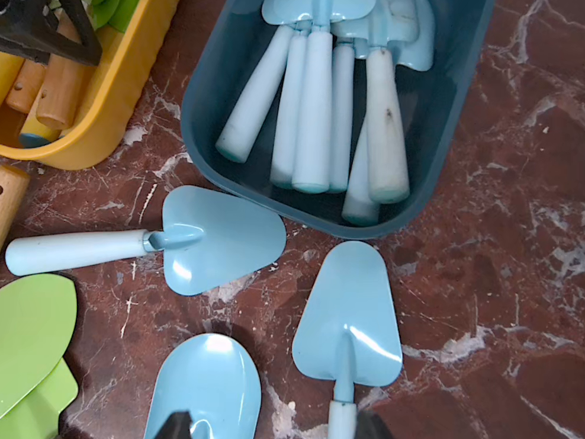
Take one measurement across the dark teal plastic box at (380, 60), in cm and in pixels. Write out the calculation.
Real size: about 16.7 cm
Edge pixels: (226, 3), (466, 92)
Size in pixels = sqrt((466 - 226)^2 + (92 - 3)^2) = 256 px
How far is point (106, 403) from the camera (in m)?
0.29
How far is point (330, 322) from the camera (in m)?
0.28
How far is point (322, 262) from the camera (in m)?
0.28
